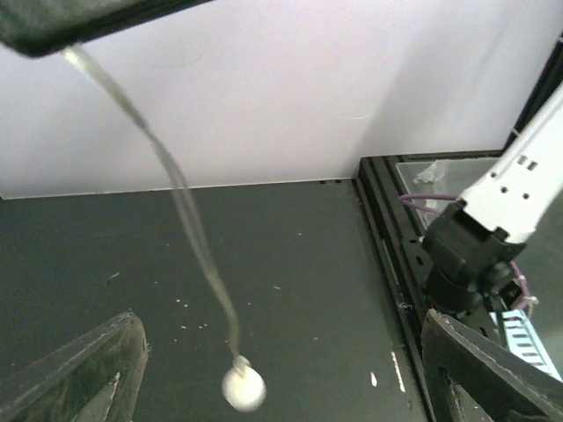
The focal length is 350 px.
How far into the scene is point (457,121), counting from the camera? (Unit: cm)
62.8 centimeters.
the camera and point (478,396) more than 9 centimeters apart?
No.
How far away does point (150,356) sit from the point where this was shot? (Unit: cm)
40.4 centimeters.
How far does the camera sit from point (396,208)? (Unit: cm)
56.6 centimeters.
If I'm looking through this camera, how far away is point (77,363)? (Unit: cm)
6.6 centimeters.
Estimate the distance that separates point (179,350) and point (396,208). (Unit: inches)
15.2 inches.
